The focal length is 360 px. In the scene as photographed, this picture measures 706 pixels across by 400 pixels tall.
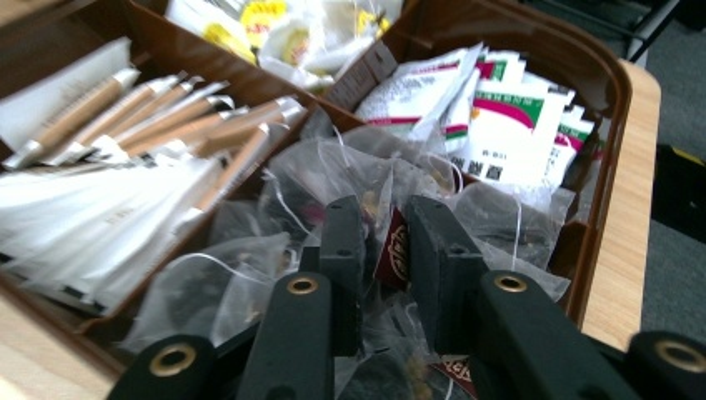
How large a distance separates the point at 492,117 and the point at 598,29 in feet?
5.430

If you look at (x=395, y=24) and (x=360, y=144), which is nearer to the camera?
(x=360, y=144)

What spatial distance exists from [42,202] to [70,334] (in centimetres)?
5.4

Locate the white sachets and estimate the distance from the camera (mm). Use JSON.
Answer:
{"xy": [502, 117], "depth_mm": 183}

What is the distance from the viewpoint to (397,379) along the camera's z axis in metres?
0.120

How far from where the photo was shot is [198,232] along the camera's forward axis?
0.420 ft

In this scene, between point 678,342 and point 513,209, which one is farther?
point 513,209

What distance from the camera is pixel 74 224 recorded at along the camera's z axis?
124mm

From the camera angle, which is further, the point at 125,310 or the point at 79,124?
the point at 79,124

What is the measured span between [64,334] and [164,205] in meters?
0.048

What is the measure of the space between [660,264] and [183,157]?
116.5cm

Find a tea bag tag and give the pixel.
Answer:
[395, 249]

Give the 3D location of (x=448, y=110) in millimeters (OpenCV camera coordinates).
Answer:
(48, -45, 179)

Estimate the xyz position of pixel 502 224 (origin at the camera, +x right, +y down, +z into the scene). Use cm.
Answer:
(6.0, 0.9, 14.4)

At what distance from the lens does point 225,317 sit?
0.113 metres

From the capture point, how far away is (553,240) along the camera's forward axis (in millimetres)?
143

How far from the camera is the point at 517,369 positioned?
0.175 feet

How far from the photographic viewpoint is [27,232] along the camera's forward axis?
12.1 centimetres

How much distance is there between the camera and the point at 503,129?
179 millimetres
